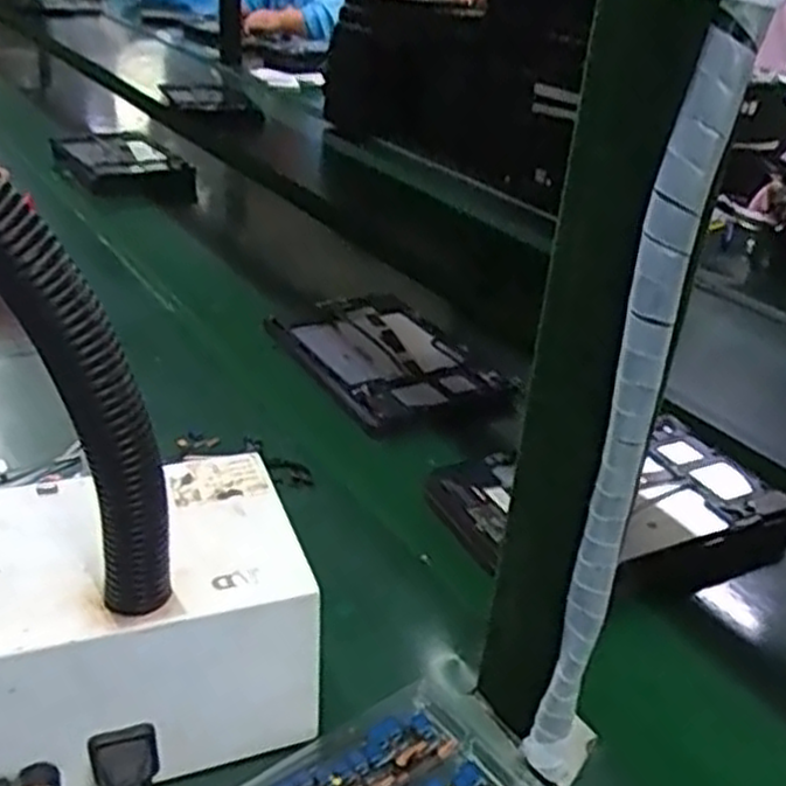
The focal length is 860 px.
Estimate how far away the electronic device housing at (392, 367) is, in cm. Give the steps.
Edge pixels: (267, 323), (515, 396)
Actual size ≈ 25.5 cm
Apparent size = sqrt((515 - 267)^2 + (396 - 323)^2) = 259 px
Distance from the camera = focal length * actual size / apparent size = 860 * 25.5 / 259 = 84.7 cm
